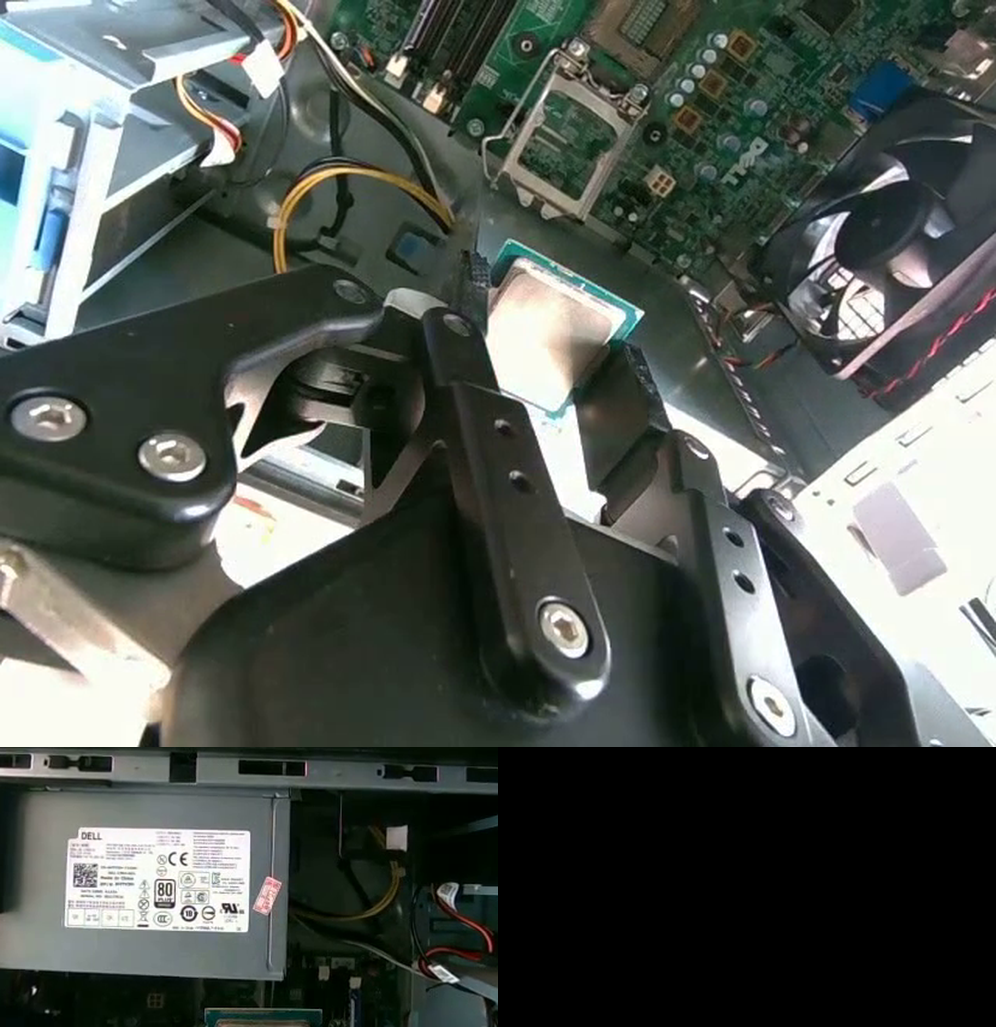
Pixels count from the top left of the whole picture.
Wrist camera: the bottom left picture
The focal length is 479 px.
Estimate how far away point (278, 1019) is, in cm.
15.2
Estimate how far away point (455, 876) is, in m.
0.286
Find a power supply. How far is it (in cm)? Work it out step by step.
Location: (141, 883)
Edges: (5, 876), (281, 885)
Apparent span = sqrt((281 - 5)**2 + (885 - 876)**2) = 276 px
Physical span ~ 11.7 cm
Distance = focal length * physical span / apparent span = 479 * 11.7 / 276 = 20.3 cm
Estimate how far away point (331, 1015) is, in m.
0.330
